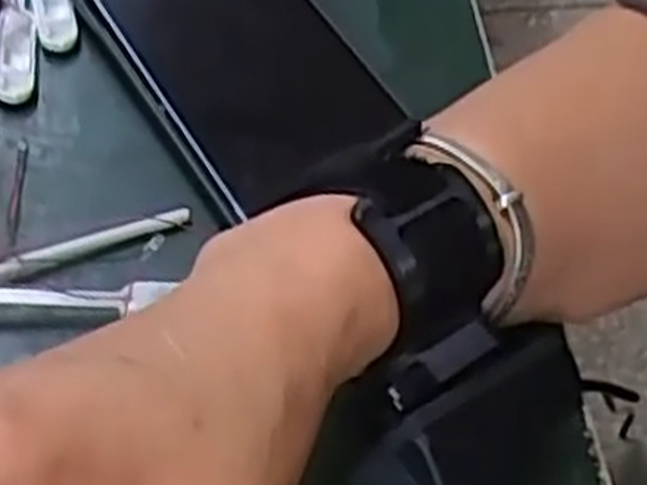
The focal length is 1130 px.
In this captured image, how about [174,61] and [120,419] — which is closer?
[120,419]

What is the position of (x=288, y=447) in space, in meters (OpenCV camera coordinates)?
(-0.007, 0.041, 0.228)

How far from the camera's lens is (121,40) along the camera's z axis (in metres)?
0.404

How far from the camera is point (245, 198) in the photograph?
0.365m

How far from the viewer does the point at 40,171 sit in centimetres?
37.8

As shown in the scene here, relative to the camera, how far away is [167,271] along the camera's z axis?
1.140 feet

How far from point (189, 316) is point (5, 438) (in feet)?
0.179

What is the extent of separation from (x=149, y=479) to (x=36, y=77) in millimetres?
227

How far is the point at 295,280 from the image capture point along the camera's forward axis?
0.252 m

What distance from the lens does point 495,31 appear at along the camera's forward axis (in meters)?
1.511

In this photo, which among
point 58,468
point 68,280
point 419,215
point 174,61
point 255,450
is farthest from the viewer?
point 174,61

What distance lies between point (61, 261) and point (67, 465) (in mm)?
158

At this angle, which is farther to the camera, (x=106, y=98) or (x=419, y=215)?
(x=106, y=98)

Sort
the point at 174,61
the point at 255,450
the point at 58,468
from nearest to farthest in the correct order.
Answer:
the point at 58,468
the point at 255,450
the point at 174,61

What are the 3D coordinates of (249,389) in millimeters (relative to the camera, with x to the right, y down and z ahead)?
(-15, 30, 228)

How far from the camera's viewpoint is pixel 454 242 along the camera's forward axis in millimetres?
282

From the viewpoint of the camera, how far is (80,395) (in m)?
0.207

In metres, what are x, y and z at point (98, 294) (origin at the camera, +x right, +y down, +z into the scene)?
(-0.069, 0.016, 0.342)

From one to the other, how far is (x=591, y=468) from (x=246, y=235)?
12.7 cm

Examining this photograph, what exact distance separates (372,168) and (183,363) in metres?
0.073

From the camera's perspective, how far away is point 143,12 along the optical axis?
0.404m

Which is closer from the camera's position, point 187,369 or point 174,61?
point 187,369
